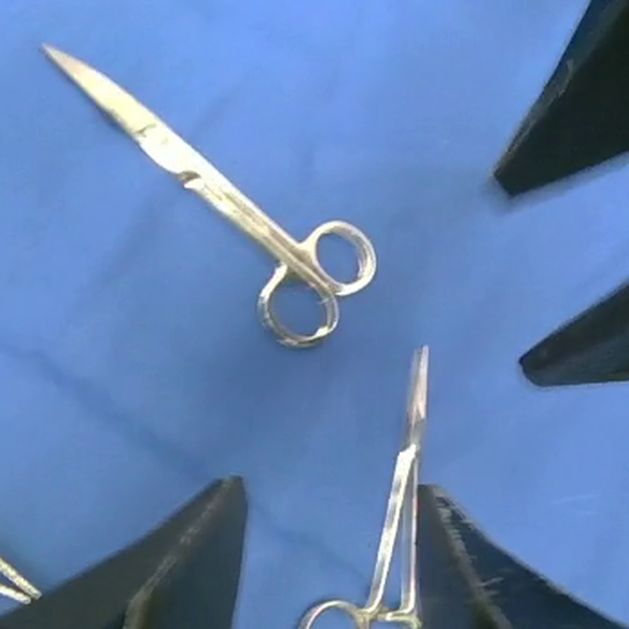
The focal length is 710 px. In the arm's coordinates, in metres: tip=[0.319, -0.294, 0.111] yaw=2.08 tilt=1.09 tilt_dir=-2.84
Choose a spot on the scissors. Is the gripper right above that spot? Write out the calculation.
Scissors: at (297, 257)
Spot straight below the gripper: (234, 510)
Gap right in the image: about 0.019 m
Gap up in the image: about 0.091 m
Image right, in the arm's axes = (cos(yaw), sin(yaw)) = (cos(2.08), sin(2.08)) = (-0.487, 0.873)
Image up, in the arm's axes = (-sin(yaw), cos(yaw)) = (-0.873, -0.487)
Move = gap right * image right + gap up * image up = 0.019 * (-0.487, 0.873) + 0.091 * (-0.873, -0.487) = (-0.089, -0.028) m
New position = tip + move = (0.319, -0.294) + (-0.089, -0.028) = (0.230, -0.322) m
Length of the move = sqrt((-0.089)^2 + (-0.028)^2) = 0.093 m
Lined up (within 0.02 m)? 0.093 >= 0.02, so no
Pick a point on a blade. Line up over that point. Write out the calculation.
Blade: at (125, 109)
Spot straight below the gripper: (234, 510)
Gap right in the image: about -0.045 m
Gap up in the image: about 0.135 m
Image right, in the arm's axes = (cos(yaw), sin(yaw)) = (cos(2.08), sin(2.08)) = (-0.487, 0.873)
Image up, in the arm's axes = (-sin(yaw), cos(yaw)) = (-0.873, -0.487)
Move = gap right * image right + gap up * image up = -0.045 * (-0.487, 0.873) + 0.135 * (-0.873, -0.487) = (-0.096, -0.105) m
New position = tip + move = (0.319, -0.294) + (-0.096, -0.105) = (0.223, -0.399) m
Length of the move = sqrt((-0.096)^2 + (-0.105)^2) = 0.142 m
Lined up before the move (within 0.02 m)? 0.142 >= 0.02, so no
